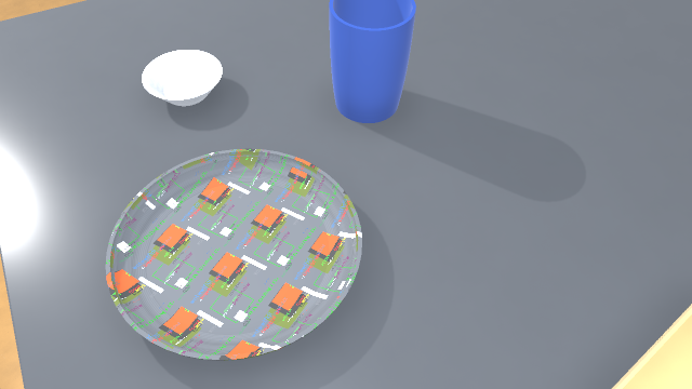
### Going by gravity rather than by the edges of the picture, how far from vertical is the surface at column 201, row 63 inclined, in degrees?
37

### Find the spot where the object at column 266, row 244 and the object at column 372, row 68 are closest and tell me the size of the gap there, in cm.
9

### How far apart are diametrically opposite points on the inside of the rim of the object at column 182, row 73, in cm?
8

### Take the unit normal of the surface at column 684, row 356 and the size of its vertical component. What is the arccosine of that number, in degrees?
0

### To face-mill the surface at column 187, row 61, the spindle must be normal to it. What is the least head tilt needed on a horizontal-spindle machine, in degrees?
37

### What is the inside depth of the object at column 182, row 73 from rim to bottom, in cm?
2

